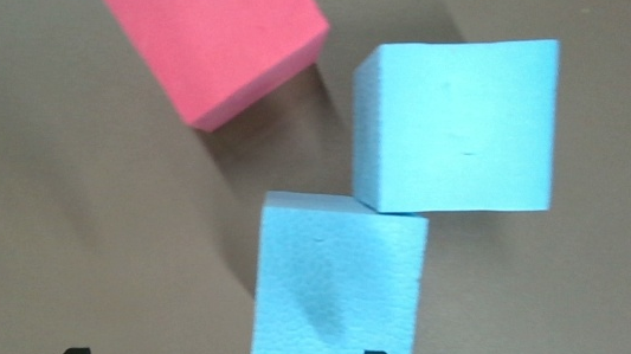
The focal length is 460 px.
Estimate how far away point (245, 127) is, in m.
0.225
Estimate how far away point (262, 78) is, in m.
0.171
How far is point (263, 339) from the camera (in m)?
0.173
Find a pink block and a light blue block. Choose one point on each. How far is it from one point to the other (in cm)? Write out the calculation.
Pink block: at (217, 11), depth ≈ 16.2 cm
Light blue block: at (456, 117), depth ≈ 16.1 cm
Gap in the image plane ≈ 9.2 cm
Depth gap = 16.2 - 16.1 = 0.1 cm
Distance = √(gap in the image plane² + depth gap²) = √(9.2² + 0.1²) = 9.2 cm
